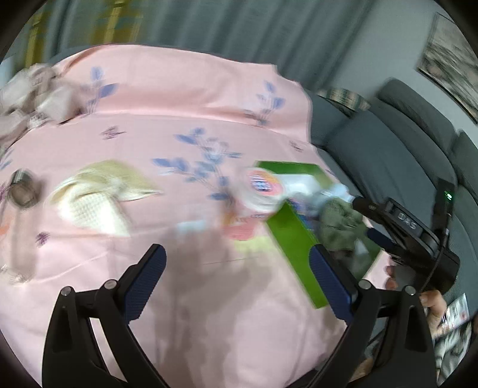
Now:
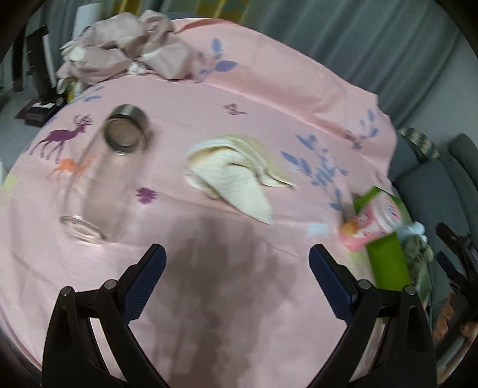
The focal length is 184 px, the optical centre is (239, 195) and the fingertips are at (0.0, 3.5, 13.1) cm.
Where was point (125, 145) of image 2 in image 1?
[25, 202]
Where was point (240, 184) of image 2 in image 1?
[94, 209]
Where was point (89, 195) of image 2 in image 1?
[13, 249]
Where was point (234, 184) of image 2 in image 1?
[89, 211]
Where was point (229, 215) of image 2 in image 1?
[96, 238]
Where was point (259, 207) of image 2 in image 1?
[117, 224]
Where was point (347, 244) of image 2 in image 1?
[234, 235]
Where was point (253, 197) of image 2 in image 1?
[110, 217]
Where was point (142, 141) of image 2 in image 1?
[32, 196]
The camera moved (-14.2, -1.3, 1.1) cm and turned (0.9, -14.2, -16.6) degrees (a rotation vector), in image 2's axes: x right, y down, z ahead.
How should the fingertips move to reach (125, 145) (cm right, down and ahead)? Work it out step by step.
Same point in image 1: (25, 202)
Lens distortion: too large to triangulate
Depth by eye ≈ 21.2 cm
Right of the camera ≈ -15.8 cm
Down from the camera ≈ -7.0 cm
Offset = (right, down, depth) - fingertips = (-15.8, -7.0, 21.2) - (0.0, 3.5, 13.1) = (-15.8, -10.5, 8.1) cm
Between the fingers? no
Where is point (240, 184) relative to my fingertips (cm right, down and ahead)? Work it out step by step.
Same point in image 1: (94, 209)
Lens distortion: too large to triangulate
Depth by eye ≈ 21.9 cm
Right of the camera = (x - centre x) × depth / focal length = (240 - 239) × 21.9 / 184 = 0.1 cm
Down from the camera = (y - centre y) × depth / focal length = (184 - 195) × 21.9 / 184 = -1.3 cm
Offset = (right, down, depth) - fingertips = (0.1, -1.3, 21.9) - (0.0, 3.5, 13.1) = (0.1, -4.8, 8.8) cm
Between the fingers? no
